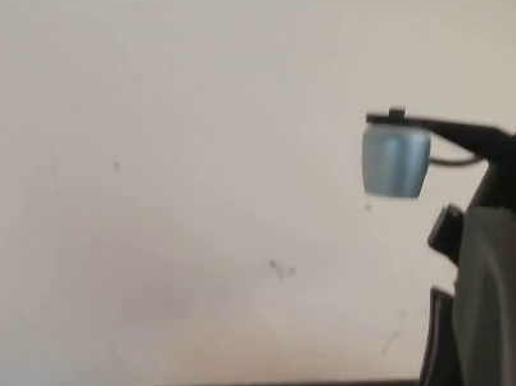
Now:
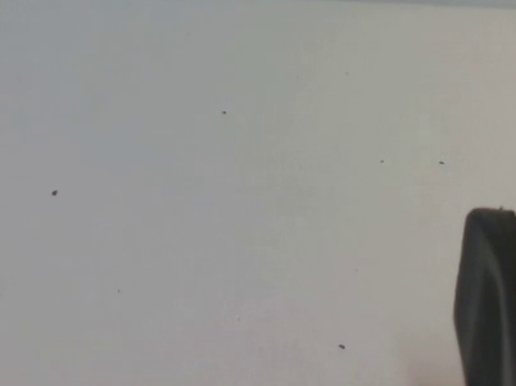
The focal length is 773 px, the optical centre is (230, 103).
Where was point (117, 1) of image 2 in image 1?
out of view
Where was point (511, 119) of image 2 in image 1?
[188, 124]
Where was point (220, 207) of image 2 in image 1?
out of view
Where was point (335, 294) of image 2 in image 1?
[0, 354]
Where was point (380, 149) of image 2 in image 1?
[55, 172]
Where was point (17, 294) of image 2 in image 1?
out of view
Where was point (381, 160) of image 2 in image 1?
[57, 185]
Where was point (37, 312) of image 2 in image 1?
out of view
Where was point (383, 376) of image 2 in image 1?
out of view
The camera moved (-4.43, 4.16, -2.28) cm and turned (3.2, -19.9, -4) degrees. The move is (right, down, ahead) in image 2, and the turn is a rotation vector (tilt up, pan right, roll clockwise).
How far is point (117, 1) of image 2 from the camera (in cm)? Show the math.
In image 1: out of view, so can't triangulate
Depth by eye ≈ 75.0 cm
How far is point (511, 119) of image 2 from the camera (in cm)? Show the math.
In image 1: (188, 124)
Lens distortion: small
Without the rotation = (188, 124) rotated by (-3.2, 19.9, 4) degrees = (460, 176)
Parallax in y = 176 - 119 = 57 px
Pixels from centre = 176 - 103 = 73 px
Depth = (focal length × move down - pixels from centre × move ahead) / parallax = (773 × 4.16 - 73 × (-2.28)) / 57 = (3215.68 - (-166.44)) / 57 = 3382.12 / 57 = 59.3 cm
